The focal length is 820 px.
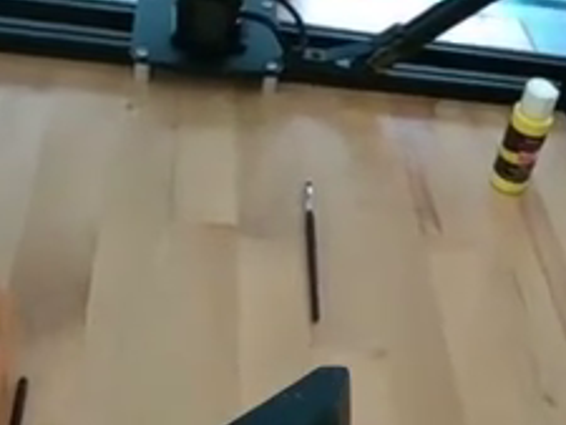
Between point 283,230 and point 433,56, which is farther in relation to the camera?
point 433,56

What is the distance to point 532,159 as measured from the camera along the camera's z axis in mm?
663

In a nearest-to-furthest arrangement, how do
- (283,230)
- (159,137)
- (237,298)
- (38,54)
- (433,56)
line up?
(237,298) < (283,230) < (159,137) < (38,54) < (433,56)

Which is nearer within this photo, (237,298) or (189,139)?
(237,298)

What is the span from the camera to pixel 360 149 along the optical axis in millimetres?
703

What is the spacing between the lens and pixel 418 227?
0.637m

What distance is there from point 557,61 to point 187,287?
1.563 ft

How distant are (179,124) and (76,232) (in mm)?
145

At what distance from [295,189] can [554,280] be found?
21.6cm

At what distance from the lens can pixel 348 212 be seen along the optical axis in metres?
0.640

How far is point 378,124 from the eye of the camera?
2.413ft

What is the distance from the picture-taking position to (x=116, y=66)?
744mm

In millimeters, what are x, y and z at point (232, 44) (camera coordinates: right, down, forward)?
(-39, -145, 735)

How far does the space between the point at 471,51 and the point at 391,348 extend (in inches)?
15.22

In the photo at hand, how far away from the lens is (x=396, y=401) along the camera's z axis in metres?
0.513

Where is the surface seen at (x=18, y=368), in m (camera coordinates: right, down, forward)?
(-0.150, 0.092, 0.506)

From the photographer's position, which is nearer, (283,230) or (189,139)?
(283,230)

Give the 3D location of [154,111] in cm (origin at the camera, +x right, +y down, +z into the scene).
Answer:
(-10.0, -8.1, 70.3)

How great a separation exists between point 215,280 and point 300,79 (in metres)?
0.260

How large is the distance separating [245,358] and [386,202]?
0.641 feet

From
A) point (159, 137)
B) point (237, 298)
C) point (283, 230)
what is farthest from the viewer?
point (159, 137)

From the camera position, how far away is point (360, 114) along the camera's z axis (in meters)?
0.741

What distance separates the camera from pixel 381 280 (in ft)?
1.935
